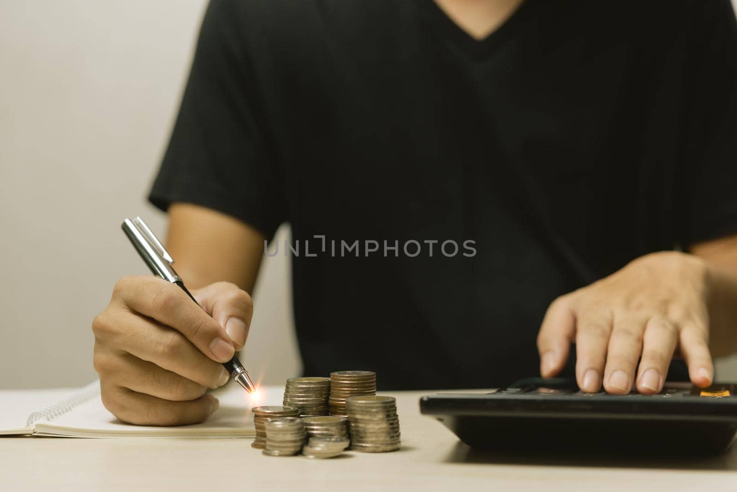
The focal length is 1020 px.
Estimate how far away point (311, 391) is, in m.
0.562
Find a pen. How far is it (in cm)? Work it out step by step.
Position in the image: (170, 275)
Endpoints: (127, 219), (253, 391)
Size in pixels = √((253 − 127)² + (391 − 219)²) = 213 px
Physical size ≈ 13.0 cm
Distance from the camera = focal length × physical size / size in pixels = 1020 × 13.0 / 213 = 62.3 cm
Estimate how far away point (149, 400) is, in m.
0.593
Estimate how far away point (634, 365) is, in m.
0.580
